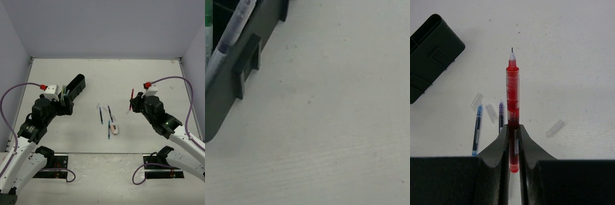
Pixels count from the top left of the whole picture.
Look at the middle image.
**distance camera the grey pen at (228,40)
Roughly is fine. Tell me briefly.**
Estimated at 0.26m.

**how much farther is point (287,63) compared to the green marker at (205,0)
Roughly is fine. Tell me briefly.**
Around 0.11m deeper.

**Point (357,22) is how far from the camera? Roughly is fine. Tell me briefly.**
0.40m or so.

**From where this photo was taken, how far away is point (356,73)? Roughly is fine. Answer in a sentence.**
It's 0.38m away.

